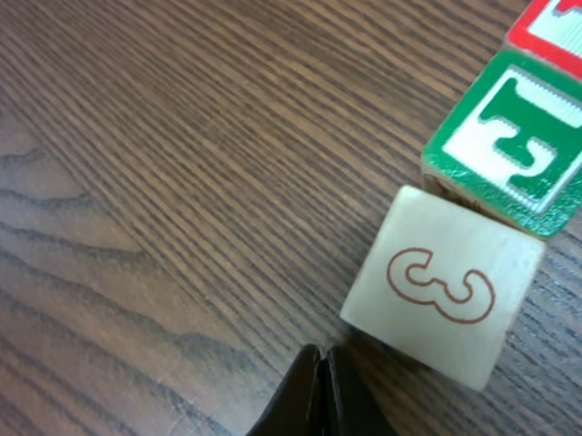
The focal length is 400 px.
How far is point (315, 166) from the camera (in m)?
0.12
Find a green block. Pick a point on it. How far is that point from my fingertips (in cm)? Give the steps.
Where the fingertips would meet: at (320, 367), depth ~ 9.5 cm
Green block: at (535, 134), depth ~ 7.8 cm
Forward = object depth - fingertip depth = 7.8 - 9.5 = -1.7 cm
Right of the fingertips ~ 4.2 cm
Down from the fingertips ~ -5.2 cm
Distance = sqrt(forward**2 + right**2 + down**2) = sqrt((-1.7)**2 + 4.2**2 + (-5.2)**2) = 6.9 cm
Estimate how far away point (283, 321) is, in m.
0.11
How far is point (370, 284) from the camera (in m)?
0.08
